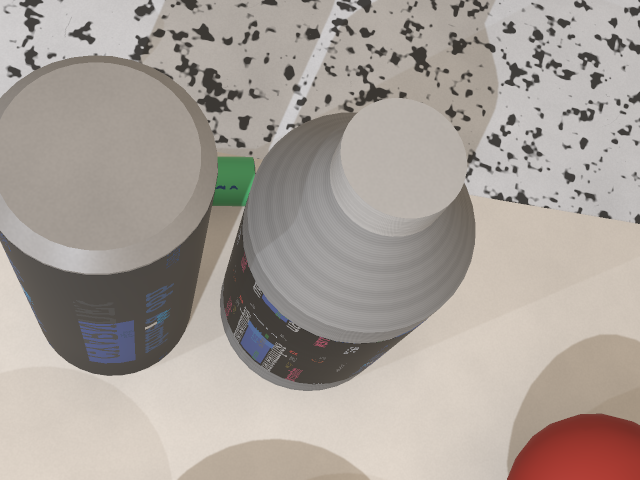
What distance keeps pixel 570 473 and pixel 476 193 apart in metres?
0.12

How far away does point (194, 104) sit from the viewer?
0.21m

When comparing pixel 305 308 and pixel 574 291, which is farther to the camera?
pixel 574 291

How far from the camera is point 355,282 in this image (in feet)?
0.76

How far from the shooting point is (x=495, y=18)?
39.7cm

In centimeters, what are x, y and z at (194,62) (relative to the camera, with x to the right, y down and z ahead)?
(-4.9, -7.0, 36.5)

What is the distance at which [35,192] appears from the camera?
0.653 ft

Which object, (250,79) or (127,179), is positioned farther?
(250,79)

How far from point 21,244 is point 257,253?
65 millimetres

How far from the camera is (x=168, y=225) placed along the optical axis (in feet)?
0.66

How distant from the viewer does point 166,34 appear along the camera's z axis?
0.37m

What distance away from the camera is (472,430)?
0.34m

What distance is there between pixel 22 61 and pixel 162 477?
16.4 centimetres

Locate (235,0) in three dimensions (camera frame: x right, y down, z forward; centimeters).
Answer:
(-3.4, -9.7, 37.7)

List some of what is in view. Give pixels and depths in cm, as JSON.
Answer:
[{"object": "can", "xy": [106, 207], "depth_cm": 20.1}]

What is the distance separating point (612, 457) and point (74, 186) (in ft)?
0.61

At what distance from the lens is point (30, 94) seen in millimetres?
206

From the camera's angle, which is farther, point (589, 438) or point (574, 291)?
point (574, 291)
